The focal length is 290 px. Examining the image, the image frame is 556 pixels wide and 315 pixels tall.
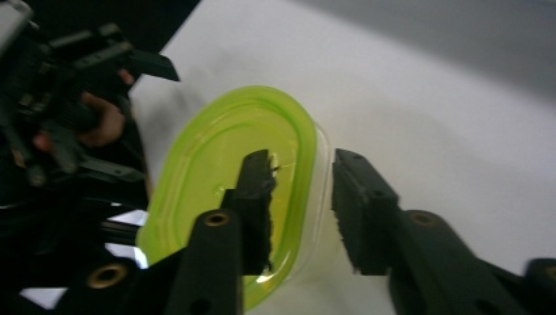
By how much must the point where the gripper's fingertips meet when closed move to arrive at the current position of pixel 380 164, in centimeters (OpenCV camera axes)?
(4.6, -0.3, 4.0)

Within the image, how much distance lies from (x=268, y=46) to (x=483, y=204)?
199 mm

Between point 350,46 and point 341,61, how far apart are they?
0.038ft

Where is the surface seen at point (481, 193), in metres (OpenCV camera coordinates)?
(0.087, 0.016, 0.121)

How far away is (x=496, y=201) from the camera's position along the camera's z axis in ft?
0.384

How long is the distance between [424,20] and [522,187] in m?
0.106

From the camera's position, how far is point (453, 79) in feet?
0.473

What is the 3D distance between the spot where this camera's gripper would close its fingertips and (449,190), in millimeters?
72

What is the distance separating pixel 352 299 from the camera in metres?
0.138

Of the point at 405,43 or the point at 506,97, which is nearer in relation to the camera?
the point at 506,97

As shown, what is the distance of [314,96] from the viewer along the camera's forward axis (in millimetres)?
198

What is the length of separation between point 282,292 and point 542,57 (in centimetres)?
16.9

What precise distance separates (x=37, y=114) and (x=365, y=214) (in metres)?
0.243

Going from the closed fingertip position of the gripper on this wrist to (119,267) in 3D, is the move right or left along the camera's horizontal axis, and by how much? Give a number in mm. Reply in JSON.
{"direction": "left", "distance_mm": 41}

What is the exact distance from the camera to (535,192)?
11.1cm

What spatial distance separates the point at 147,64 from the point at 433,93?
21.4cm

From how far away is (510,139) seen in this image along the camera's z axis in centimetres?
12.1

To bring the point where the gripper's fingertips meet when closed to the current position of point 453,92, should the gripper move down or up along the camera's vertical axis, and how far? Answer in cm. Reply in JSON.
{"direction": "up", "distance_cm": 3.9}

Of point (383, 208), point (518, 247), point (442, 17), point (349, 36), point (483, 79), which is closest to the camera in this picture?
point (383, 208)

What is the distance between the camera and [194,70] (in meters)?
0.316

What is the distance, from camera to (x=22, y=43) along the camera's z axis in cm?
19.1

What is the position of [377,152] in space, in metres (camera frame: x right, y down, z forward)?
(0.054, -0.002, 0.156)

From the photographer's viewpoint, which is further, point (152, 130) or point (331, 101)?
point (152, 130)

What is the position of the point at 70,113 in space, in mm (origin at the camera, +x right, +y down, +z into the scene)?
(-164, -34, 223)

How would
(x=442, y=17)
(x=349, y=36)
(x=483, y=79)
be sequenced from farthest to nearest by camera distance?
(x=349, y=36), (x=442, y=17), (x=483, y=79)

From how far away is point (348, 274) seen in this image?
14.3cm
